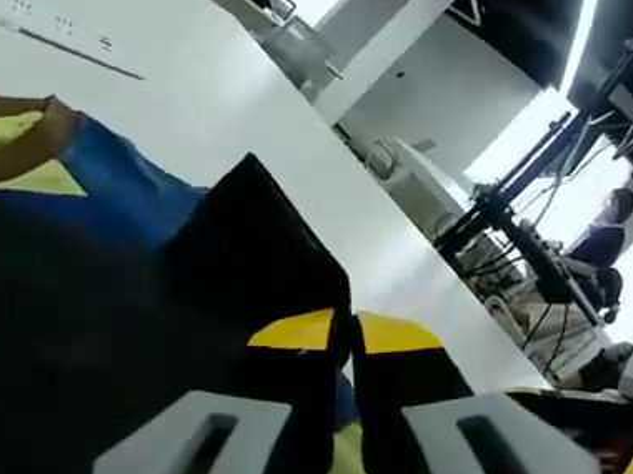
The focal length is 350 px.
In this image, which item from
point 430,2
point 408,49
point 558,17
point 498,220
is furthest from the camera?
point 408,49

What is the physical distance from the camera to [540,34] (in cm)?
300.5

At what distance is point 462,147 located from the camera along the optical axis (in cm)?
421.9

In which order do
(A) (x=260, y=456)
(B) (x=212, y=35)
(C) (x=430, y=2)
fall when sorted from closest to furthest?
1. (A) (x=260, y=456)
2. (B) (x=212, y=35)
3. (C) (x=430, y=2)

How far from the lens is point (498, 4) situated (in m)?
3.138

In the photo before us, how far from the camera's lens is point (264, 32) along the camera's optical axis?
7.813ft

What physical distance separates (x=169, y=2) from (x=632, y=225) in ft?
16.570

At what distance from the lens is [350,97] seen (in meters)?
4.203

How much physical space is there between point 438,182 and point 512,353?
1.551 metres

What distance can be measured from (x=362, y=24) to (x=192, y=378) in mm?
4348

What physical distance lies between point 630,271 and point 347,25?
15.867 ft

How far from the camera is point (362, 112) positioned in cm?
469.9

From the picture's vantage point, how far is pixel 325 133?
0.584 meters

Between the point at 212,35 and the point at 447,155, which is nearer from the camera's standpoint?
the point at 212,35

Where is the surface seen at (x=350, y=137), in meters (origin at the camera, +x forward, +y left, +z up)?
(4.840, -0.484, 1.416)

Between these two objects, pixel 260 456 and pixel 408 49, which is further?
pixel 408 49

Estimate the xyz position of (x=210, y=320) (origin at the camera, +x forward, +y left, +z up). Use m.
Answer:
(0.143, 0.045, -0.037)

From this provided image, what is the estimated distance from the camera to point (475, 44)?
400.7cm

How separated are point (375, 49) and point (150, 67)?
13.430 feet

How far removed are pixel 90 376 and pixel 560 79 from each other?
4.958 meters

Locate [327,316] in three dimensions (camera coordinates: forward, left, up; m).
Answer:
(0.113, -0.003, -0.026)

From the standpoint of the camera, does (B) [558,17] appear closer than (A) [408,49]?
Yes

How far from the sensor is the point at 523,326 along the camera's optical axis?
1.394 meters
